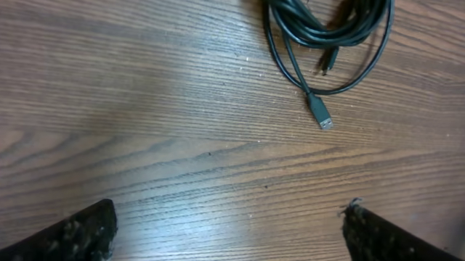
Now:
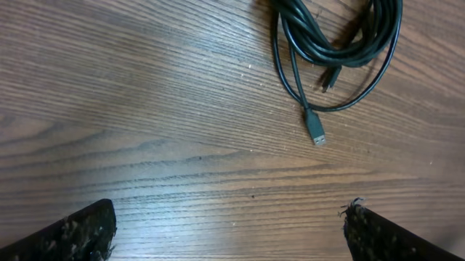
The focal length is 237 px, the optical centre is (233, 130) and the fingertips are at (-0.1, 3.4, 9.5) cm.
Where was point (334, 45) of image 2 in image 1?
[329, 27]
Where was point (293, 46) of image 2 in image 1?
[286, 33]
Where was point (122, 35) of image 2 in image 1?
[122, 45]
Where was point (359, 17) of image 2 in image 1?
out of view
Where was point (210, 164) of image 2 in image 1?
[220, 158]
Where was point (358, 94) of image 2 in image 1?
[360, 73]
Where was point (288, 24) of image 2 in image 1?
[278, 12]
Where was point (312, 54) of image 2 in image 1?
[305, 37]
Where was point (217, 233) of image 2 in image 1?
[235, 226]
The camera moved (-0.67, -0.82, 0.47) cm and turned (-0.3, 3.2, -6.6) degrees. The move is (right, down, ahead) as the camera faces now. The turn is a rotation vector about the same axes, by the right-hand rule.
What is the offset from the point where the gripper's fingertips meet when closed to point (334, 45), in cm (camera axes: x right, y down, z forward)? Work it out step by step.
Match in image 1: (329, 27)
Lens distortion: small
Corrected for the turn = (329, 27) rotated by (0.3, -3.2, 6.6) degrees = (325, 39)
Parallax in x = 325 - 334 = -9 px, too small to triangulate
Estimated depth ≈ 22.9 cm
Right of the camera ≈ 9.9 cm
Down from the camera ≈ -8.4 cm
Offset = (right, down, depth) - fingertips = (9.9, -8.4, 22.9) - (-0.1, 3.4, 9.5) = (10.0, -11.8, 13.4) cm
If I closed now, would that point be between the fingertips? no
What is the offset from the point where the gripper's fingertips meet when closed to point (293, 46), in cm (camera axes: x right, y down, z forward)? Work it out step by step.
Match in image 1: (286, 33)
Lens distortion: small
Corrected for the turn = (286, 33) rotated by (0.3, -3.2, 6.6) degrees = (283, 39)
Parallax in x = 283 - 293 = -10 px
Pixels from centre = 283 - 233 = 50 px
Depth = (focal length * move right - pixels from centre * move ahead) / parallax = (237 * (-0.67) - 50 * 0.47) / (-10) = (-158.79 - 23.5) / (-10) = -182.29 / (-10) = 18.2 cm
Right of the camera = (x - centre x) * depth / focal length = (293 - 233) * 18.2 / 237 = 4.6 cm
Down from the camera = (y - centre y) * depth / focal length = (46 - 130) * 18.2 / 237 = -6.5 cm
Offset = (right, down, depth) - fingertips = (4.6, -6.5, 18.2) - (-0.1, 3.4, 9.5) = (4.7, -9.9, 8.7) cm
If I closed now, would that point be between the fingertips? no
